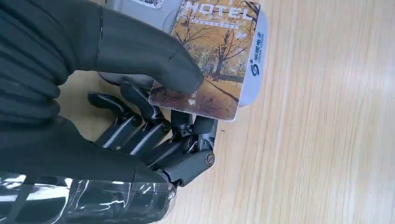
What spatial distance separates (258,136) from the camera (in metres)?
0.19

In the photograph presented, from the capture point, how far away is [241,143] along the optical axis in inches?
7.27
